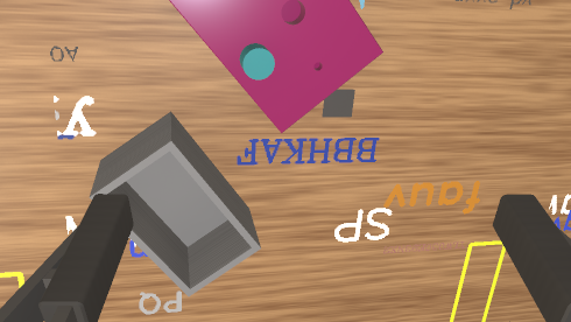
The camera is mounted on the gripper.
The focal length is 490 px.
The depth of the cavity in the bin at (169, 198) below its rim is 0.04 meters.
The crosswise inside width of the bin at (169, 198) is 0.04 meters.
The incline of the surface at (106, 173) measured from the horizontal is 90 deg.
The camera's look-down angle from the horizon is 62 deg.
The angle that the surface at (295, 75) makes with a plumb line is 90 deg.
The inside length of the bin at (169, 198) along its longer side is 0.07 meters.
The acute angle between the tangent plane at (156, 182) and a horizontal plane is 0 deg.
